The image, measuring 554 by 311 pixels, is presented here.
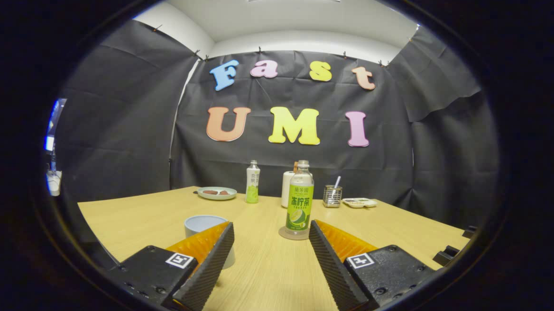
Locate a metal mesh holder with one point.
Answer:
(332, 196)

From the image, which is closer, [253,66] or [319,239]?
[319,239]

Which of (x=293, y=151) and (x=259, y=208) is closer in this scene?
(x=259, y=208)

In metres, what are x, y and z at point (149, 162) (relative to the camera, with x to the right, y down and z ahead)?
(-0.844, 0.041, 0.742)

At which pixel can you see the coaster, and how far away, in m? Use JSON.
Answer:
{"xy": [283, 233], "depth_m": 0.347}

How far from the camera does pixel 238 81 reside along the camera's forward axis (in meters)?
1.038

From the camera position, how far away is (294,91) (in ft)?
3.309

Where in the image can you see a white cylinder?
(286, 188)

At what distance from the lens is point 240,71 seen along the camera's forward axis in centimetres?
105.2

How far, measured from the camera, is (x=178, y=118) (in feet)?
3.190

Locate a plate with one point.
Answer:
(217, 193)

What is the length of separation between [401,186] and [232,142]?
1195 mm

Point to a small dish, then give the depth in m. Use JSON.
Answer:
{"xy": [360, 202], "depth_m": 0.611}

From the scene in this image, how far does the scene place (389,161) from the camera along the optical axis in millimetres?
820

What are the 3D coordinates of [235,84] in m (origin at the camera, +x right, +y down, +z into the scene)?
(-0.318, -0.639, 1.036)

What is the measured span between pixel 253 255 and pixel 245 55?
154.5 cm

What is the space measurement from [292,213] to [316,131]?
0.735 meters

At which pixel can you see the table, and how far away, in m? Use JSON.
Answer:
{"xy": [156, 215], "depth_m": 0.329}

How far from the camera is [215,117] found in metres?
0.993

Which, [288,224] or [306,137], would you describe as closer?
[288,224]

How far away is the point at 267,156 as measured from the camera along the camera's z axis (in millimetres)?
943

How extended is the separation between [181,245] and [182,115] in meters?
1.203

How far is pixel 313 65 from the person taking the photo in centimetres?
102.2
